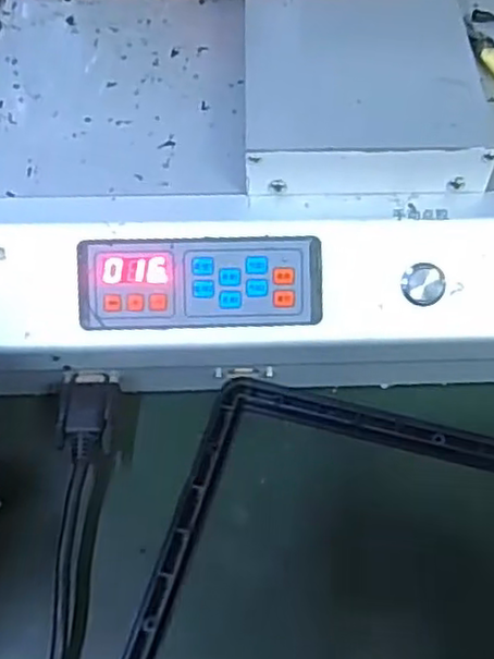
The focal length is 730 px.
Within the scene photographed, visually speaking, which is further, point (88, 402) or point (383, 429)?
point (88, 402)

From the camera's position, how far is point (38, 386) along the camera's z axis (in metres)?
0.440

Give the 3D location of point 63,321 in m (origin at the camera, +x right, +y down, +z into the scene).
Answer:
(-0.089, -0.005, 0.364)

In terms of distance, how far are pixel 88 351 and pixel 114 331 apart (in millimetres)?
17

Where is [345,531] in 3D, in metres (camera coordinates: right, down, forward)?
(0.054, 0.108, 0.407)

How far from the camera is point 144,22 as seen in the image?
1.421 ft

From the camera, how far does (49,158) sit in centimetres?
37.8

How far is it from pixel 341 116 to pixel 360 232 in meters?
0.058

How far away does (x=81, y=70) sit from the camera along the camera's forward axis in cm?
41.1

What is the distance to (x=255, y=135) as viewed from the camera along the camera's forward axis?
1.124 feet

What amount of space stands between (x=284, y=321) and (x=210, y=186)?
77 millimetres

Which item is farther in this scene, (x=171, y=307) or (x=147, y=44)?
(x=147, y=44)

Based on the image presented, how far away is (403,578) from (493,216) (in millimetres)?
196

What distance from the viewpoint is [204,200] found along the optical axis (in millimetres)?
361

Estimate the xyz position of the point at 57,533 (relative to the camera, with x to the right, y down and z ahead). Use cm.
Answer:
(-9.6, 10.2, 39.2)

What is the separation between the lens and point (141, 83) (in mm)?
406

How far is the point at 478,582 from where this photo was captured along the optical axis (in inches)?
15.17

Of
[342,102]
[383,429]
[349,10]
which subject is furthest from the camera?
[349,10]

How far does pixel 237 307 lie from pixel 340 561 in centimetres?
15.2

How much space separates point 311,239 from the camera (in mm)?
353

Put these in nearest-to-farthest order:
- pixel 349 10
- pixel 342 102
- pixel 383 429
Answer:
pixel 383 429 < pixel 342 102 < pixel 349 10

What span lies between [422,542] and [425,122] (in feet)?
0.723
